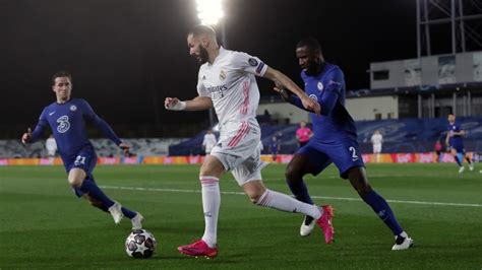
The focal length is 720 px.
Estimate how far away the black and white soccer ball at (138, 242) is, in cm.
707.8
